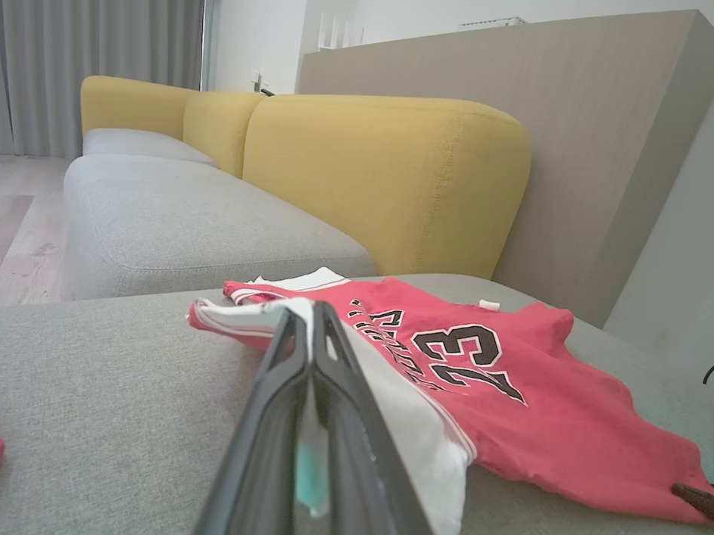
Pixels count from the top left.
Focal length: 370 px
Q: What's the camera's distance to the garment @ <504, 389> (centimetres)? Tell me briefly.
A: Close to 33.3 cm.
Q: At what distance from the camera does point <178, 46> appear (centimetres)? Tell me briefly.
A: Estimated at 301.2 cm.
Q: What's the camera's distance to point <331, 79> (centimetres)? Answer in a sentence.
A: That's 161.9 cm.
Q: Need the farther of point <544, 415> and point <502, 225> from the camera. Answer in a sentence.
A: Point <502, 225>, it's more distant.
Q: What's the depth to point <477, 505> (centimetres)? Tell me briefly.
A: About 22.8 cm from the camera.
